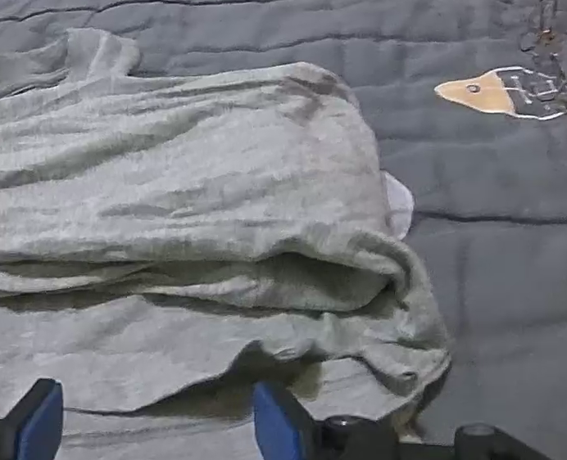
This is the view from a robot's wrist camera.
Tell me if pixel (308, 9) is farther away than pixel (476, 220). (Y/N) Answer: Y.
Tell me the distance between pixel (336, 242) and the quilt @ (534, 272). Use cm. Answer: About 10.1 centimetres.
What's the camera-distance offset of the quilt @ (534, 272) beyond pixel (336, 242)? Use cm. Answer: About 3.6 centimetres.
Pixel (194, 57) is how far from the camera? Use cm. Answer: About 38.9 centimetres.
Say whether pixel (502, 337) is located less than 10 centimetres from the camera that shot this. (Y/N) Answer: N.
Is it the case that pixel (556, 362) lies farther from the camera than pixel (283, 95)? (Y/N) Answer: N.
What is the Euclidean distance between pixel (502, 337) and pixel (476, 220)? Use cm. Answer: About 6.9 centimetres.
